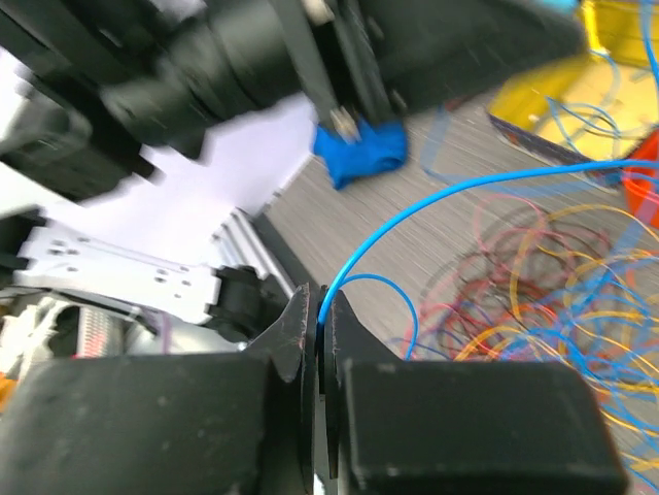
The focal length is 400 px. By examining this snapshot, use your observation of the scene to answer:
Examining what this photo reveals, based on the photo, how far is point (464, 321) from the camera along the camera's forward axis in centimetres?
44.2

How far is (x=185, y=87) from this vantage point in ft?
0.596

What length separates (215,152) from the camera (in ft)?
2.413

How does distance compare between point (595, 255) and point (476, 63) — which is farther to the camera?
point (595, 255)

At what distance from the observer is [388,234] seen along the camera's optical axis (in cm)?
56.0

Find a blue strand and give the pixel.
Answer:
[413, 210]

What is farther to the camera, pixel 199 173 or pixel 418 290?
pixel 199 173

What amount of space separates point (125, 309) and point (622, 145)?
2.757 ft

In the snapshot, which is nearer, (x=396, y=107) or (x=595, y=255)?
(x=396, y=107)

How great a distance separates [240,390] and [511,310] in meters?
0.427

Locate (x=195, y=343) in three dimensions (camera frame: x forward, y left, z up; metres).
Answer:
(0.741, 0.250, -0.178)

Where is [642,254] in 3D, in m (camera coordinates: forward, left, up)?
(0.367, -0.286, -0.007)

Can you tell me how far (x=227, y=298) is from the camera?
0.494m

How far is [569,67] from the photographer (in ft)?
1.601

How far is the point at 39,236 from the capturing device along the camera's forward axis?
1.321 ft

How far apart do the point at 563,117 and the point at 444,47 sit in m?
0.395

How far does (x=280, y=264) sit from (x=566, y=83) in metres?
0.480

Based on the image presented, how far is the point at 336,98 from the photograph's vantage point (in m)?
0.160

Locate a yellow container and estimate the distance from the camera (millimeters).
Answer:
(608, 57), 468 millimeters
